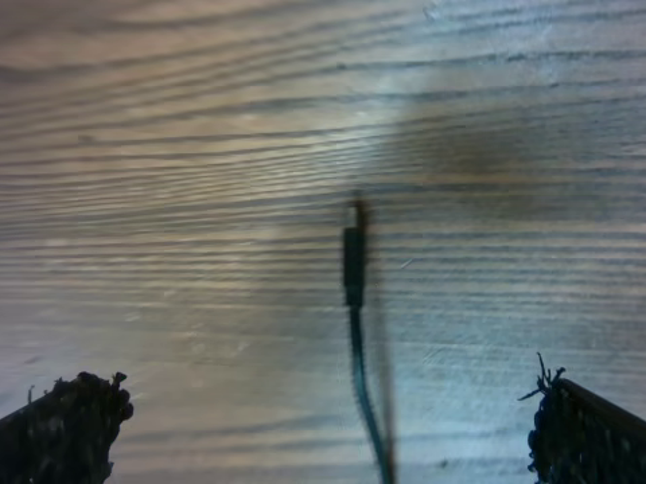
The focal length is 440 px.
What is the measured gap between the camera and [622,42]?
120 millimetres

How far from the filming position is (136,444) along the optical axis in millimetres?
219

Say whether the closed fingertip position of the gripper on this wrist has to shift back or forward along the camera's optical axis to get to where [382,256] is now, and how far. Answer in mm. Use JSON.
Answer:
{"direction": "forward", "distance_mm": 61}

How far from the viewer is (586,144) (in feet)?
0.42

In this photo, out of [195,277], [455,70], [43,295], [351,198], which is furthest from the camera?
[43,295]

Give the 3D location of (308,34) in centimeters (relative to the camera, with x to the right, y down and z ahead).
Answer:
(-0.5, -6.9, 14.4)

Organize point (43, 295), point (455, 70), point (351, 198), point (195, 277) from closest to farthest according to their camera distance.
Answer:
point (455, 70)
point (351, 198)
point (195, 277)
point (43, 295)

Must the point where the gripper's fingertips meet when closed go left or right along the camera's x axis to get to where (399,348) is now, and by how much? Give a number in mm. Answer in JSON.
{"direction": "right", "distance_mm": 27}

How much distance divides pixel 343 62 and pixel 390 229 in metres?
0.06

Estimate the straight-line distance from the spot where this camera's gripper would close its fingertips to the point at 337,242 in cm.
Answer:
7.4

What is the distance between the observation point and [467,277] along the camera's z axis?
0.15 metres

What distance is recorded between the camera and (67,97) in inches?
7.04

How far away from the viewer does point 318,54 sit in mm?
145

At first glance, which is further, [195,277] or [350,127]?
[195,277]

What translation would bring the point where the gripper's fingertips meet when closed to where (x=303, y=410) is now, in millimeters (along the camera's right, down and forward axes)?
(-10, 37, 89)

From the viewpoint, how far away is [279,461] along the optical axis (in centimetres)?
19.5

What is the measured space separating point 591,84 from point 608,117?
0.01m

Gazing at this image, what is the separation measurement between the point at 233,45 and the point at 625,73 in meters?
0.12

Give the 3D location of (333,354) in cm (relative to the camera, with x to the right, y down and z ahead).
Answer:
(0.4, 4.4, 17.3)

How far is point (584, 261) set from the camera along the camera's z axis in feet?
0.45

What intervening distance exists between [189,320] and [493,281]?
0.409ft

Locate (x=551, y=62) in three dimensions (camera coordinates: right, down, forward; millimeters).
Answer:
(67, -53, 126)

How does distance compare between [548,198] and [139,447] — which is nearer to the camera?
[548,198]

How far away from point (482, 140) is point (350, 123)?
0.04m

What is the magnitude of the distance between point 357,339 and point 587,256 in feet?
0.28

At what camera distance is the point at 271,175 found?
0.16 m

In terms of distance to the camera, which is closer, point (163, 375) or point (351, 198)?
point (351, 198)
